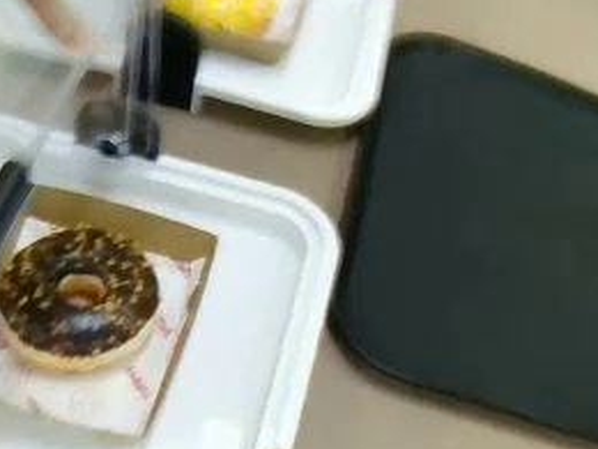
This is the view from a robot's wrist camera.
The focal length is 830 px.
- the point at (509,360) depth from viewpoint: 53 cm
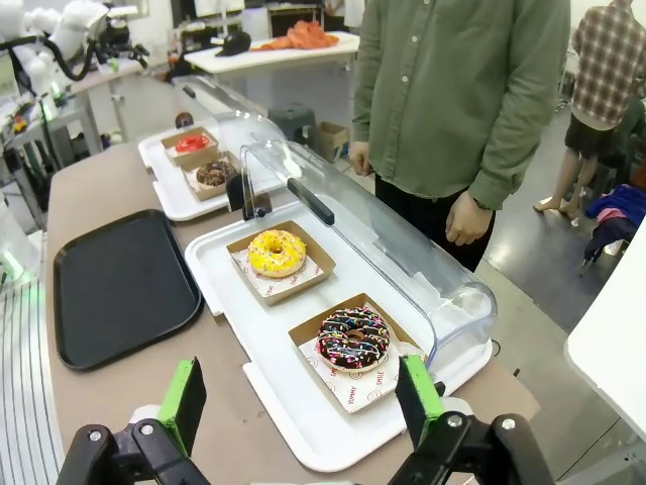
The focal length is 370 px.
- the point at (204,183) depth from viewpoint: 77 cm
